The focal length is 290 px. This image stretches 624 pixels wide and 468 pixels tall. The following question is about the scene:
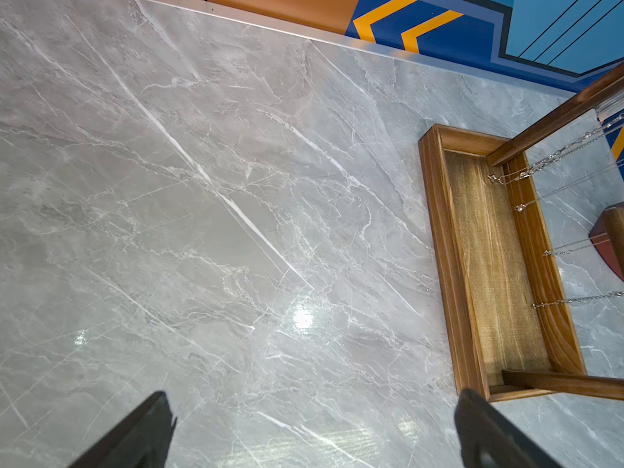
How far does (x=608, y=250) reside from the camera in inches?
17.32

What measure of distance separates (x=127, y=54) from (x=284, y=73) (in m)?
0.17

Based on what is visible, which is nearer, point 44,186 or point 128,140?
point 44,186

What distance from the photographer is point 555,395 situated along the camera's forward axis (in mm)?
349

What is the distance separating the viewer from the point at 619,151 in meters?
0.61

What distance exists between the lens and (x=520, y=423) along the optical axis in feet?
1.06

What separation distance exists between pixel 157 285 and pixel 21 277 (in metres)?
0.10

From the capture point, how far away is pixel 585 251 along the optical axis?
44.4 centimetres

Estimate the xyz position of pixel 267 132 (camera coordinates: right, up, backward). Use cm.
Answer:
(-5.1, 10.9, -34.0)

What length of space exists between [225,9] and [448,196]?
36.2 cm

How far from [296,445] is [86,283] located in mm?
219

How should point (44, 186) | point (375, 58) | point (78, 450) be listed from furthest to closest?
point (375, 58), point (44, 186), point (78, 450)

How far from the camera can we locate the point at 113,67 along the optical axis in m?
0.31

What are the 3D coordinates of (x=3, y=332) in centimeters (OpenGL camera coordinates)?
(-23.0, -6.9, -22.0)

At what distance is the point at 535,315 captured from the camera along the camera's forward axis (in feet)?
1.24

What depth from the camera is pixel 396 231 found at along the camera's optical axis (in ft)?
1.15

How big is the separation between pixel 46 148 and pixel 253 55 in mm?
236

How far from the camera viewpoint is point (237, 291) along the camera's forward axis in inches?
10.92

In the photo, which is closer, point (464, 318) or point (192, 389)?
point (192, 389)

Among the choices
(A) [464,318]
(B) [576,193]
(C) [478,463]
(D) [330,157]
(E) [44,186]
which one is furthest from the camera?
(B) [576,193]

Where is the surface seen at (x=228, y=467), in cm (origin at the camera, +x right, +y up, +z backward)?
(-6.7, -17.6, -23.4)

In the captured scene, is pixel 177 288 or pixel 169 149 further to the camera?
pixel 169 149

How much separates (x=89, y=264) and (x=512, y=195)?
51.4cm
